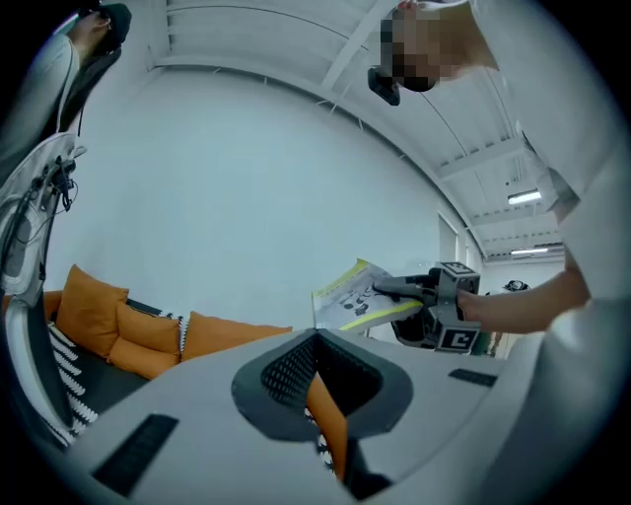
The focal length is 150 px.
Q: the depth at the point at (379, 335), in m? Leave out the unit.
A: 1.097
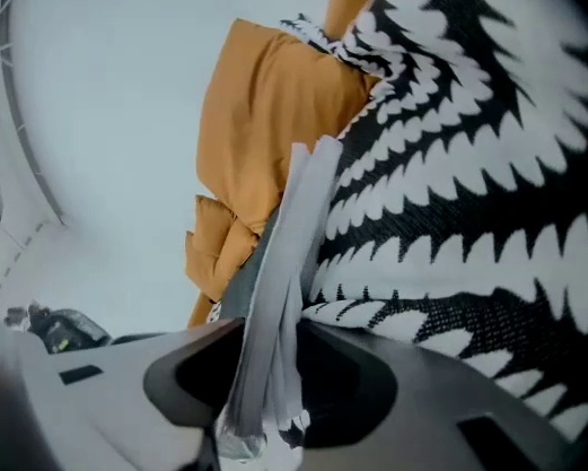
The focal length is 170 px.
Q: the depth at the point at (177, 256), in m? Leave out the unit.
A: 1.152
